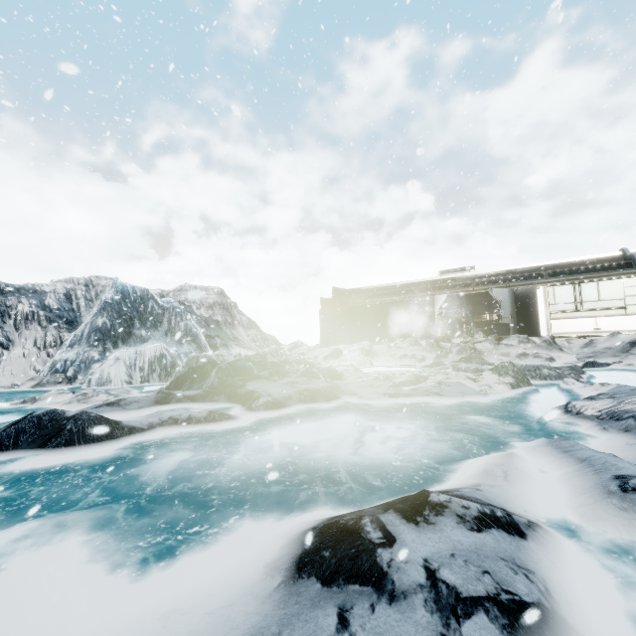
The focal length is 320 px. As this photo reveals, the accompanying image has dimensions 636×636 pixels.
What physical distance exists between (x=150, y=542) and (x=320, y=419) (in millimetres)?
3672

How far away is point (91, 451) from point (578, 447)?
556 centimetres

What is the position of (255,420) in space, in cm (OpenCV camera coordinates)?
(-106, 176, 545)

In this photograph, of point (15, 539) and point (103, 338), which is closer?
point (15, 539)

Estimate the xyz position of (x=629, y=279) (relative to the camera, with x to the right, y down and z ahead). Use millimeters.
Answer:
(14711, -1807, 15016)

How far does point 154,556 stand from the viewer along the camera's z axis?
219 centimetres

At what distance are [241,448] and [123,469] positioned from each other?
1.49 m

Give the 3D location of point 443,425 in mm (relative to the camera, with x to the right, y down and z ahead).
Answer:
(1975, 1694, 4996)

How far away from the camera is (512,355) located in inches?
534

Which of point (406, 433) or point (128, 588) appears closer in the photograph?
point (128, 588)

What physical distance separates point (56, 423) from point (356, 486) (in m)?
4.07

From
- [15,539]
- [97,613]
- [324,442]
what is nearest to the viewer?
[97,613]

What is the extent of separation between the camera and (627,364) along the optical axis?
10.9 meters

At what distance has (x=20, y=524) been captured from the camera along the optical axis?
2.64 m

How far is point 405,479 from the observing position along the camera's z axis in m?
3.46

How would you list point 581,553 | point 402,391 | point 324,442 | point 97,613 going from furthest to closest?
point 402,391 > point 324,442 > point 581,553 > point 97,613

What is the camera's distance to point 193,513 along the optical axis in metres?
2.81

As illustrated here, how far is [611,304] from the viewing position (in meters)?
15.3

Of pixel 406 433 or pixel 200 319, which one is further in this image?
pixel 200 319

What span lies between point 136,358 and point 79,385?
2145mm

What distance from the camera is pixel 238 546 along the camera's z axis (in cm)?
218

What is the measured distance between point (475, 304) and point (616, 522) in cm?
2607

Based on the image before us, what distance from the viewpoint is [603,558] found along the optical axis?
2.01 metres
